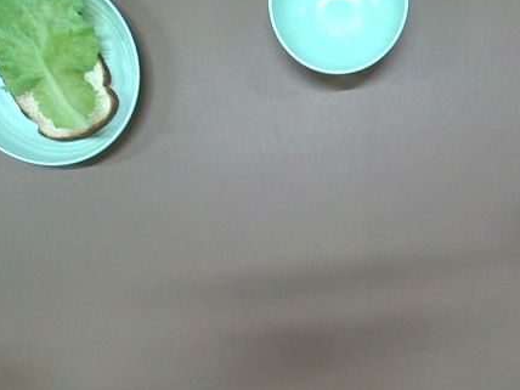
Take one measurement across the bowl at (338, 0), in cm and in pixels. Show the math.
Actual span ≈ 13.3 cm
Edges: (270, 11), (407, 11)
Apparent span = 407 - 270 = 137 px
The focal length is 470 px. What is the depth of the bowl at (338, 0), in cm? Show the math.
Distance = focal length × actual span / apparent span = 470 × 13.3 / 137 = 45.6 cm
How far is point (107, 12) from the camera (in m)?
0.488
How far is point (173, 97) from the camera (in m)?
0.516
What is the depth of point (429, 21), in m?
0.503
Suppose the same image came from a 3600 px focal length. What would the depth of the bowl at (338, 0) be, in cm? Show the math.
Distance = focal length × actual span / apparent span = 3600 × 13.3 / 137 = 349.5 cm
